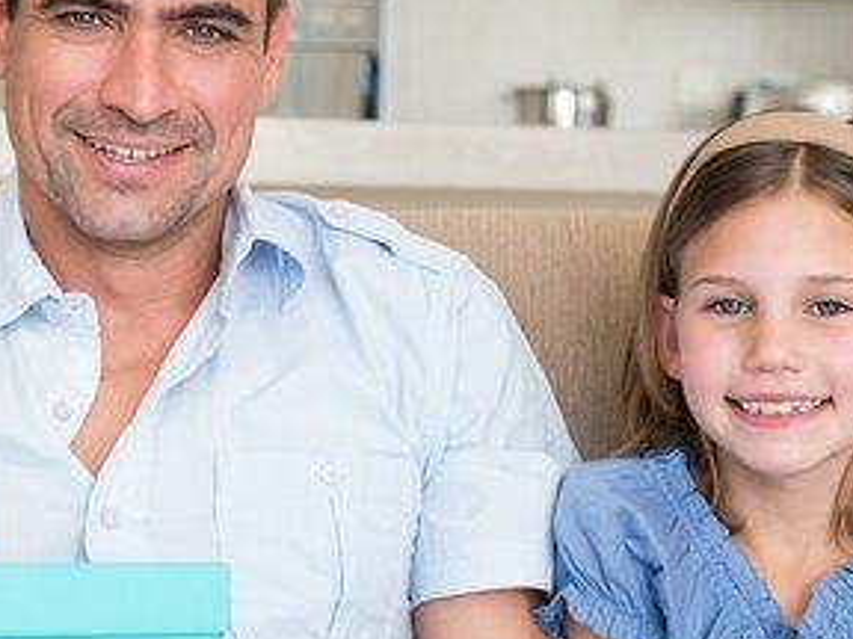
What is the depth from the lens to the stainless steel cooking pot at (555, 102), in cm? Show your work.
Opposite edges: (512, 102), (611, 108)
True size across the view ≈ 26.6 cm
Size in pixels = √((611 − 512)² + (108 − 102)²) = 99 px
Focal length ≈ 2300 px
Distance from the camera = focal length × true size ÷ size in pixels = 2300 × 26.6 ÷ 99 = 618.0 cm
